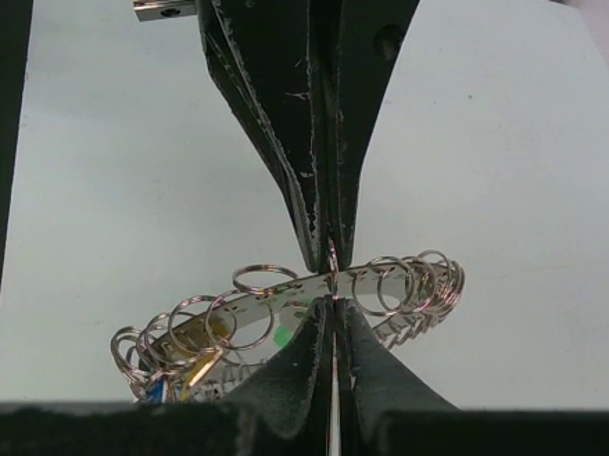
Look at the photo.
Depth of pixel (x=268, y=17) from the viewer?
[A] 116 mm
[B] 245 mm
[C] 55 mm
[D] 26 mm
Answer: A
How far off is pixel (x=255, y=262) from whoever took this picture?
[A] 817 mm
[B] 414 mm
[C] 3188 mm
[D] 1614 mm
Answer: B
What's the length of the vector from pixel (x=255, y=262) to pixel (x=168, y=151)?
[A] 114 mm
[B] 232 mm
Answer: A
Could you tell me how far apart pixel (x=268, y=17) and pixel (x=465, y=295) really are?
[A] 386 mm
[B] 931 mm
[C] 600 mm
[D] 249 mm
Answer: A
